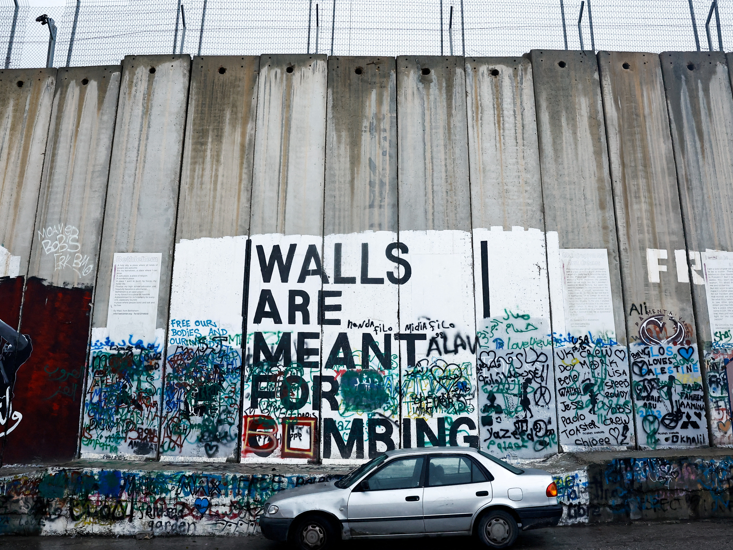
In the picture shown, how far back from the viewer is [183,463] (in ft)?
34.4

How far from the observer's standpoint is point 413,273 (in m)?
11.6

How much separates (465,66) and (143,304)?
8.40 metres

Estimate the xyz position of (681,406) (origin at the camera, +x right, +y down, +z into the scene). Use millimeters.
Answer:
(5914, 2463, 10998)

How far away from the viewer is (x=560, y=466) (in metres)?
9.74

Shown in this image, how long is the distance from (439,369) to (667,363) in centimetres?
435

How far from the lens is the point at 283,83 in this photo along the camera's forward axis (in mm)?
12704

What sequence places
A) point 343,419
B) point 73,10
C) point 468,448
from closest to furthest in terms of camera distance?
point 468,448, point 343,419, point 73,10

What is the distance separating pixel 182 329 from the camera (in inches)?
448

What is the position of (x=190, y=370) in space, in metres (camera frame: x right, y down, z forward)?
(-3.32, 1.81, 11.18)

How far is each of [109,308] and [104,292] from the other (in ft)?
1.17

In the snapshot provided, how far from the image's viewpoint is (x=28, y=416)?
1122cm

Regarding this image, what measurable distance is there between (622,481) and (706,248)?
18.1ft

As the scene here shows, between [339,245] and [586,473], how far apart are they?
600cm

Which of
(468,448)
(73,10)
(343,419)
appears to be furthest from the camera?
(73,10)

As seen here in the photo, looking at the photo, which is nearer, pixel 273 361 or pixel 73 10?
pixel 273 361

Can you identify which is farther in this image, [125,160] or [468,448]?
[125,160]

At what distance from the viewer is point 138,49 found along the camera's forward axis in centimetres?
1320

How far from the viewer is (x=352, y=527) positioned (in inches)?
277

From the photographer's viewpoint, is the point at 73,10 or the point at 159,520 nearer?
the point at 159,520

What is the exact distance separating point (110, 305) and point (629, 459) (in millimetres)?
9711

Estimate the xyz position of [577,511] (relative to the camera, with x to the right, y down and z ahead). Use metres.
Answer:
(3.16, 3.53, 8.81)

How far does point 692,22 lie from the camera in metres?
13.3
